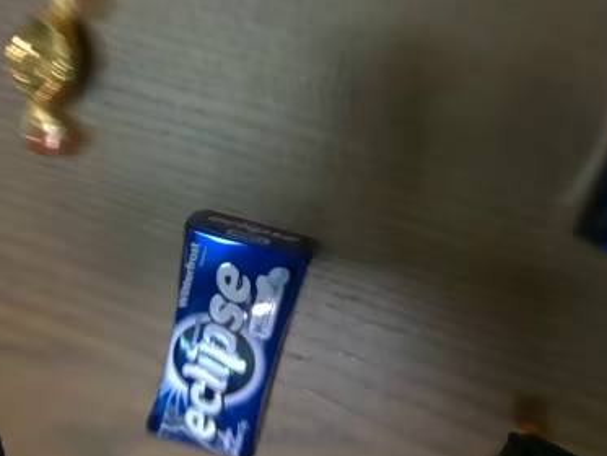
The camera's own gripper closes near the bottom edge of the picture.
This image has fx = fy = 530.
Operator: How far would the fingers have to move in a straight line to touch the blue pack at [230, 359]?
Robot: about 7.3 cm
